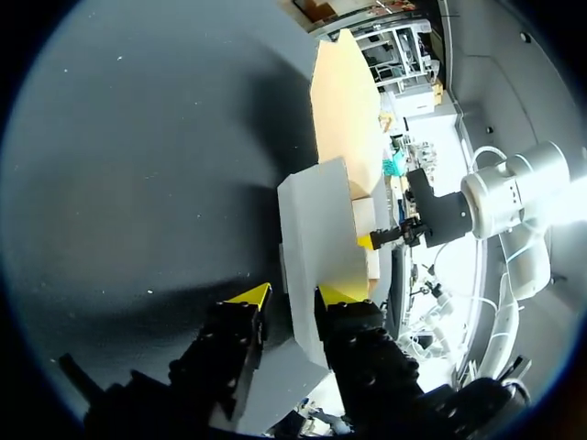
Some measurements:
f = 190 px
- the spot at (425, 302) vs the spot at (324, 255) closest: The spot at (324, 255).
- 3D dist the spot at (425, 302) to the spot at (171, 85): 4728 mm.
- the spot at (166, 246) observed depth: 84 mm.
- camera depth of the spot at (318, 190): 121 mm.
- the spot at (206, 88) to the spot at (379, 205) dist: 524 mm.
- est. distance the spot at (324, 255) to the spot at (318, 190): 41 mm.
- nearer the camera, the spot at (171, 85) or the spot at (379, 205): The spot at (171, 85).
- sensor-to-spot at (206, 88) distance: 109 mm.
